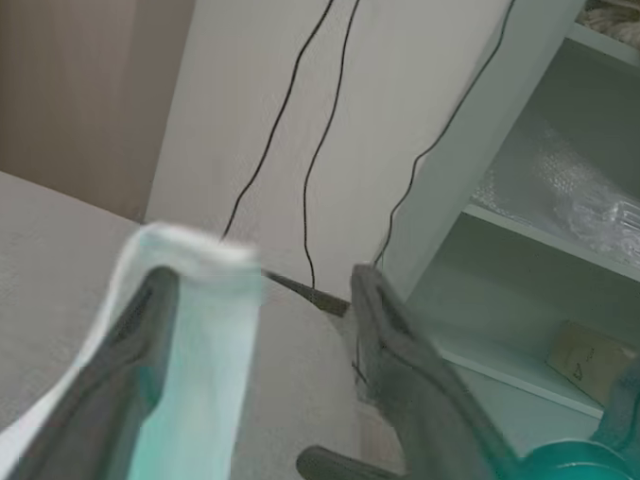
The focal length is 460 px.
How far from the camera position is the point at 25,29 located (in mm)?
573

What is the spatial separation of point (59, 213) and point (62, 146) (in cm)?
31.2

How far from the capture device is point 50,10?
0.56 m

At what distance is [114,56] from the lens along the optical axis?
0.60m

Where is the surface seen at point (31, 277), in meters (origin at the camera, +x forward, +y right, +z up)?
(0.311, -0.208, -0.027)

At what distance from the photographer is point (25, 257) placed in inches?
12.87

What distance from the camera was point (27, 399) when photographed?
0.760ft

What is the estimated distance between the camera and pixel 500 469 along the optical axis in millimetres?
63

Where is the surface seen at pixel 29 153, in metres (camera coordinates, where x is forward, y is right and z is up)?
(0.658, -0.443, 0.133)

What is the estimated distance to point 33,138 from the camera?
64.6 centimetres

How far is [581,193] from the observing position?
738mm

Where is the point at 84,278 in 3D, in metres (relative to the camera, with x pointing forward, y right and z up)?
(0.336, -0.181, -0.030)

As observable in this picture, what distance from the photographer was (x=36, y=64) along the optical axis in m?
0.60
